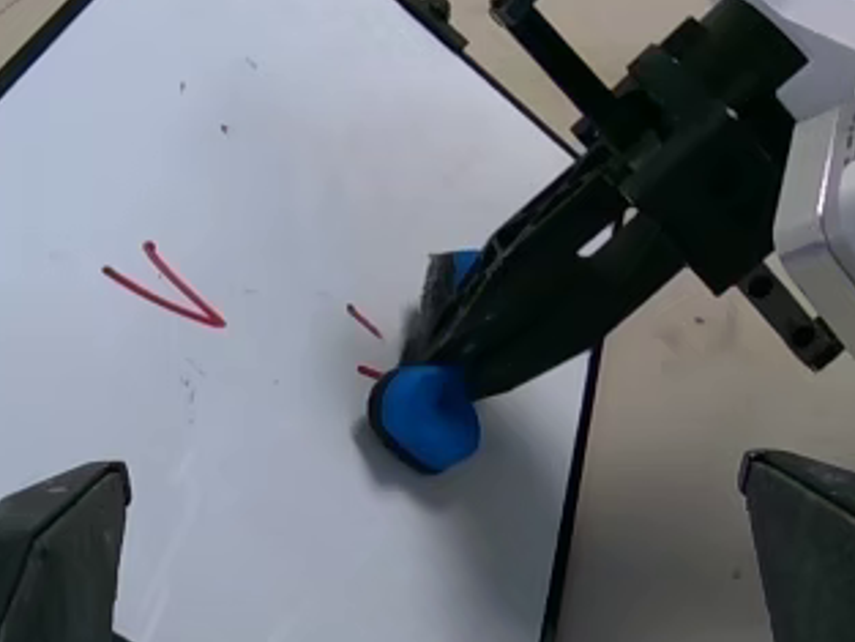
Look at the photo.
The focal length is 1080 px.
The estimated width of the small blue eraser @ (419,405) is 27mm.
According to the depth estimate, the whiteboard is 321mm from the camera.
